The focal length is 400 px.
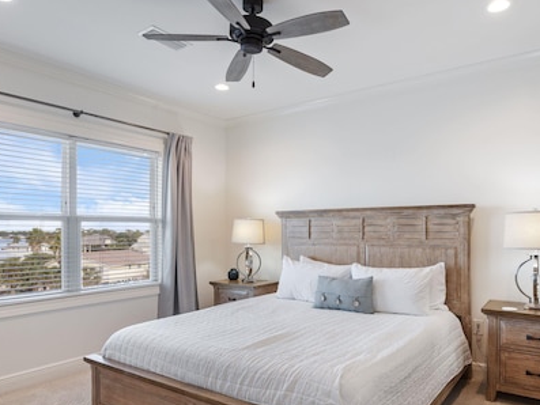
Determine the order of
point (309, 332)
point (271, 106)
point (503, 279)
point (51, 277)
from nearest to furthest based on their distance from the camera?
1. point (309, 332)
2. point (503, 279)
3. point (51, 277)
4. point (271, 106)

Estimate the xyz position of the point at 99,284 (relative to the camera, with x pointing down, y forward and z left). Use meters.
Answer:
(0.84, 4.20, 1.71)

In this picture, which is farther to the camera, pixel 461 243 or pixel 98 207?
pixel 98 207

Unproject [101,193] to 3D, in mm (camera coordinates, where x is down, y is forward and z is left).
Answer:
(-87, 4276, 1717)

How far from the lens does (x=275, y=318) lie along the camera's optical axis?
3.07 m

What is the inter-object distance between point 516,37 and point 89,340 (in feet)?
15.2

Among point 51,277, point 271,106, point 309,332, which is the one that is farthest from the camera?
point 271,106

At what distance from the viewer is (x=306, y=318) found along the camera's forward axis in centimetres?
305

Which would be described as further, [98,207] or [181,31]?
[98,207]

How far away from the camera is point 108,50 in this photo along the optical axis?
3.45 metres

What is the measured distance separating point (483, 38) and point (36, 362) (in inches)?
181

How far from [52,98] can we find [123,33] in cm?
118

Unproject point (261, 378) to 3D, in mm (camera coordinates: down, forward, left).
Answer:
(914, 2043, 34)

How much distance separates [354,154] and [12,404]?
3740mm

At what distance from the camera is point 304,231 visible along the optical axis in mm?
4522

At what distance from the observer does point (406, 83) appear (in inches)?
151

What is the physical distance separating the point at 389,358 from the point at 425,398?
1.52 ft

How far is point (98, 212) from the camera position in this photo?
13.9ft

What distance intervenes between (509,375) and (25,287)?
4.07 meters

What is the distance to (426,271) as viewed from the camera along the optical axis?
3.31m

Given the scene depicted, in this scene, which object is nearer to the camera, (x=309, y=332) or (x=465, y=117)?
(x=309, y=332)

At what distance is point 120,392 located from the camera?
2.70 metres

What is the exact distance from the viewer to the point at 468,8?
2546mm
